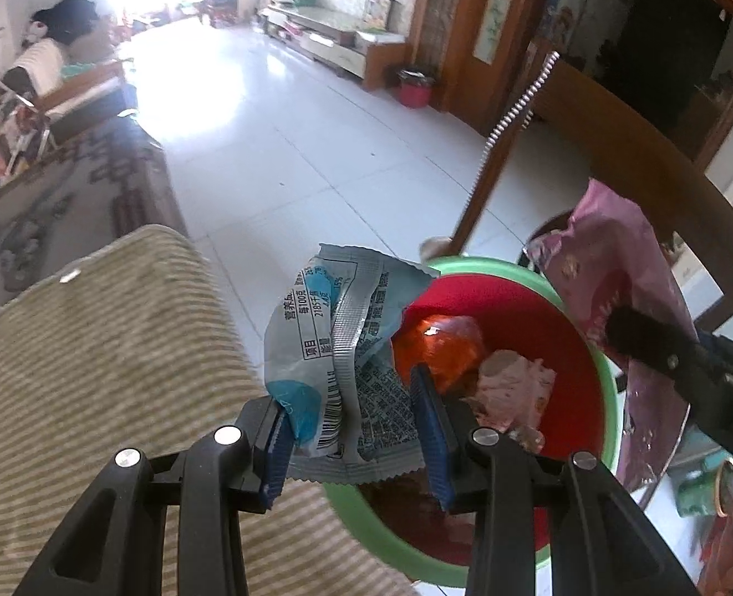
How far away does point (567, 48) sit from the point where this was shot?
166.5 cm.

How far is point (371, 537) from where the picture was taken?
15.0 cm.

Which of point (180, 246) and point (392, 190) is at the greater distance from the camera?
Point (392, 190).

Estimate how far from the lens point (607, 393) is.
22.7 cm.

What depth does the camera see point (578, 380) at?
25.8 cm.

